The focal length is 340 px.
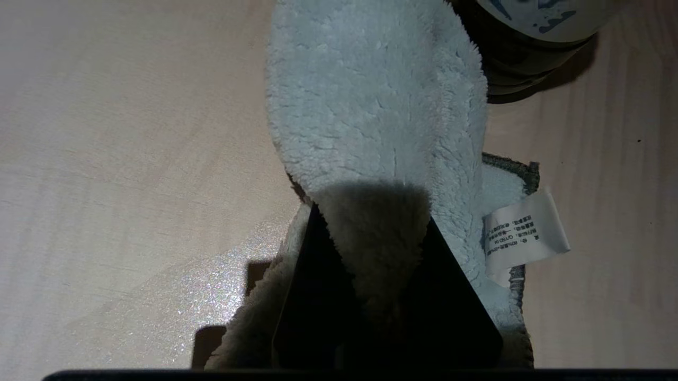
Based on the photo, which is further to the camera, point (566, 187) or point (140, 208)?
point (566, 187)

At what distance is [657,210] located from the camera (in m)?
0.140

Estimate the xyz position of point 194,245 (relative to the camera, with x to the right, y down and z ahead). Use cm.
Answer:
(-4.9, 1.8, 11.4)

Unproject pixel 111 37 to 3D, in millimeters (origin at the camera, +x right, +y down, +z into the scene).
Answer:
(-90, -61, 133)

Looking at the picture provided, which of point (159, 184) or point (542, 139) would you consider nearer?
point (159, 184)

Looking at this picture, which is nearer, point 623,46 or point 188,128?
point 188,128

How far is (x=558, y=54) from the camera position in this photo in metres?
0.116

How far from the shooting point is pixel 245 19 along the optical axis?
0.143 m

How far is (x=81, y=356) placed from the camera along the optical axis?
0.330 ft

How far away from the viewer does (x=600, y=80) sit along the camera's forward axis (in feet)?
0.512

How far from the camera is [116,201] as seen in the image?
0.377 feet

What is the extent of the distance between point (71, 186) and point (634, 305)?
20.7 centimetres

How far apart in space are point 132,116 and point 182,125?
18 millimetres

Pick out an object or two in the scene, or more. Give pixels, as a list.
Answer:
- fluffy light blue cloth (376, 106)

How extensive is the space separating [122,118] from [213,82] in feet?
0.115

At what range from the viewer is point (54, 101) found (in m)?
0.123

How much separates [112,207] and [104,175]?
1.2 cm

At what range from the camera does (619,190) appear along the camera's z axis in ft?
0.462
